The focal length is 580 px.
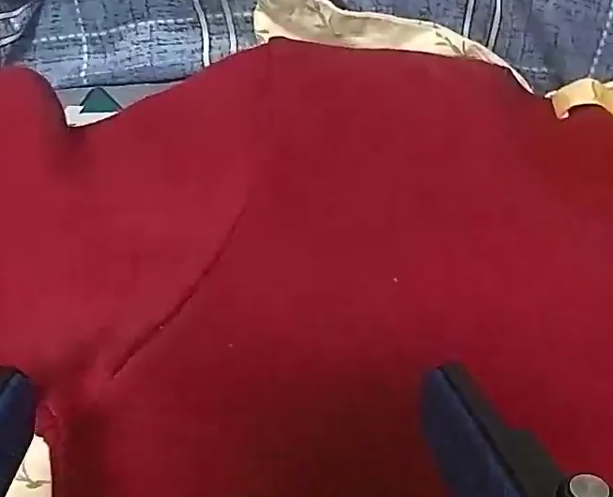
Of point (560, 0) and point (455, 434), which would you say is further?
point (560, 0)

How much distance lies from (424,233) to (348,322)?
45 millimetres

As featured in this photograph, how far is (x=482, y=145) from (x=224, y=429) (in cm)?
15.0

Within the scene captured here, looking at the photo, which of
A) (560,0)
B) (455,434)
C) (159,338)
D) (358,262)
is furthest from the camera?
(560,0)

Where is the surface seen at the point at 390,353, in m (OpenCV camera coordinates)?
(0.023, 0.028, 0.154)

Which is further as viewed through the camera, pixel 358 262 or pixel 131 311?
pixel 358 262

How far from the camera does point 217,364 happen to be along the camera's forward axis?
14.3cm

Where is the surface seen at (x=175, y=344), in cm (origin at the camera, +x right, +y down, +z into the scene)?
(-3.3, 2.5, 14.3)

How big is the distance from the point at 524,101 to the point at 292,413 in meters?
0.186

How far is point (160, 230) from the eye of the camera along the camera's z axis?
6.74 inches

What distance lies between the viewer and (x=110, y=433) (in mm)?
126

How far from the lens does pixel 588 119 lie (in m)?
0.240

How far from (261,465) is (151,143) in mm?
130

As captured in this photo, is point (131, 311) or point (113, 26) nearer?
point (131, 311)

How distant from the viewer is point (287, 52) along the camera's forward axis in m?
0.232

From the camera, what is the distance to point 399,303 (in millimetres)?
166

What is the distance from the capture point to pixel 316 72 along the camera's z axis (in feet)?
0.751

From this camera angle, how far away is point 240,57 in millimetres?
229

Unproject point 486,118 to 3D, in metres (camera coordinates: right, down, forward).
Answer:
(0.077, -0.053, 0.231)

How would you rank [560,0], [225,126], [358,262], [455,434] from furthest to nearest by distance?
[560,0], [225,126], [358,262], [455,434]

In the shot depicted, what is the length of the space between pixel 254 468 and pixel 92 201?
9.8cm

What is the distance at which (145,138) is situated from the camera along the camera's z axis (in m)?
0.211

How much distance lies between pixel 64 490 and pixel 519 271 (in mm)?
148
